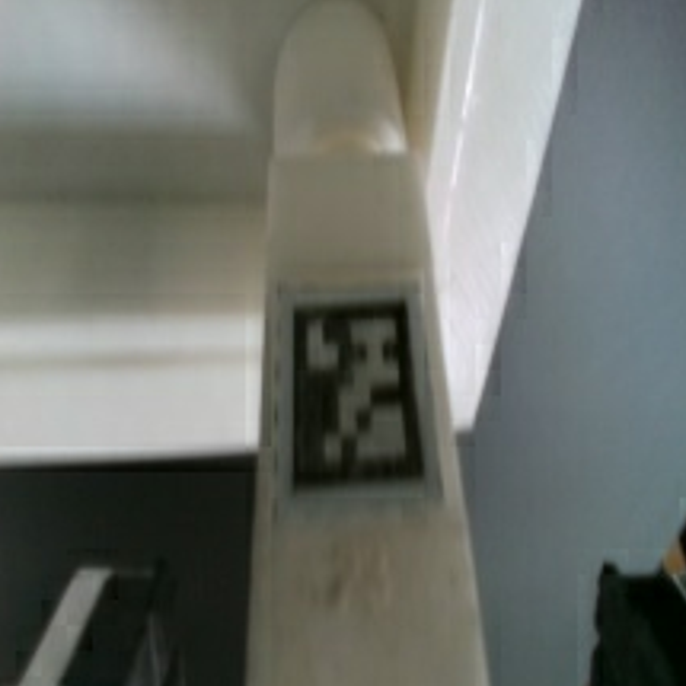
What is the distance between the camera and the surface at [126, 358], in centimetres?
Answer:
12.9 cm.
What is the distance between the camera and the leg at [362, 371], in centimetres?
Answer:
8.1 cm.
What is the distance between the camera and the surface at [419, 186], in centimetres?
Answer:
9.9 cm.
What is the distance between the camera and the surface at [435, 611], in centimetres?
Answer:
6.7 cm.
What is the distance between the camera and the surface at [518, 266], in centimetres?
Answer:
16.8 cm.
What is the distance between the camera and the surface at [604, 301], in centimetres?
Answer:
17.9 cm.
